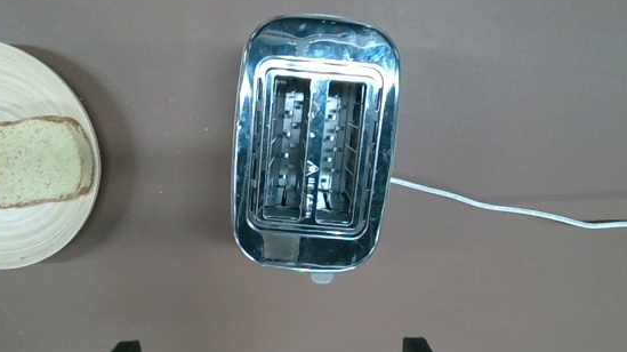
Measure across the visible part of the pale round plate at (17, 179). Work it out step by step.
Real span ≈ 28.7 cm
Endpoints: (17, 48), (17, 266)
Span in the image = 266 − 48 = 218 px
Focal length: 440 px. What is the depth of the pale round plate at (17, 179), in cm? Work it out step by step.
Depth = focal length × real span / span in the image = 440 × 28.7 / 218 = 57.9 cm
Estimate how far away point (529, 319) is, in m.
0.650
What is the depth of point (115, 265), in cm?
63.4
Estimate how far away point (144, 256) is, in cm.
63.1
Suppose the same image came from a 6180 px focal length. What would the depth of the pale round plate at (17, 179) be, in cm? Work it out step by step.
Depth = focal length × real span / span in the image = 6180 × 28.7 / 218 = 813.6 cm
